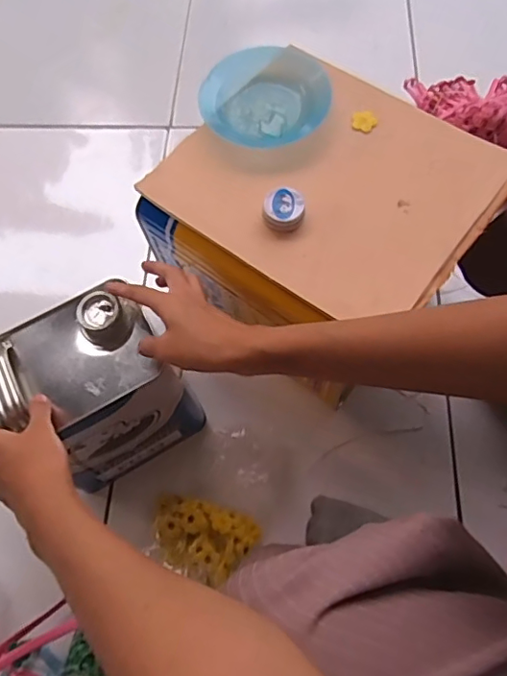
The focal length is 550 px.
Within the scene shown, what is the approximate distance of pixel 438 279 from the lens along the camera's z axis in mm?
456

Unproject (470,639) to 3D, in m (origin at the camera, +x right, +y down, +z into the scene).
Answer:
(0.118, 0.162, 0.320)

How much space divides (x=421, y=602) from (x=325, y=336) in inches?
6.38

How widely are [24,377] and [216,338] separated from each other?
200 millimetres

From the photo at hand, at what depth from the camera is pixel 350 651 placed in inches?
11.13

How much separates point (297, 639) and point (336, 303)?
258 millimetres

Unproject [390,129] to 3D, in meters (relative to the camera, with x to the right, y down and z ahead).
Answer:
(0.133, -0.203, 0.513)

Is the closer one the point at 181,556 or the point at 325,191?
the point at 325,191

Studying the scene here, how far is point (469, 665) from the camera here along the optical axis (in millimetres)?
305

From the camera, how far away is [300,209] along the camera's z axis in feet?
1.562

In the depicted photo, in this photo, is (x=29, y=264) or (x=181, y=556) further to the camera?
(x=29, y=264)

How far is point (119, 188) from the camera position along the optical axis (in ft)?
2.752

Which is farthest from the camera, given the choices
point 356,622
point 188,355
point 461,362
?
point 188,355

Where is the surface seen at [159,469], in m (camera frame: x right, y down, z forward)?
(-0.111, 0.153, 0.673)

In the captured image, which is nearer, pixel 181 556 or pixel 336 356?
pixel 336 356

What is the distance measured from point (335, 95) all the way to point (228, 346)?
0.294 metres

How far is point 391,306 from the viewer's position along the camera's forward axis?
45.5 centimetres

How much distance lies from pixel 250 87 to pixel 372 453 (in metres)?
0.431

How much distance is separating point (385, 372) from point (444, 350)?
0.133 ft

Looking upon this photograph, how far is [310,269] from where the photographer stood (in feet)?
1.561

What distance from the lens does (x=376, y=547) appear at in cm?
32.3

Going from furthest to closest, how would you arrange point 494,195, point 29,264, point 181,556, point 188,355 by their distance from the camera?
point 29,264, point 181,556, point 494,195, point 188,355

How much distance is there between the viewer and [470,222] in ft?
1.552
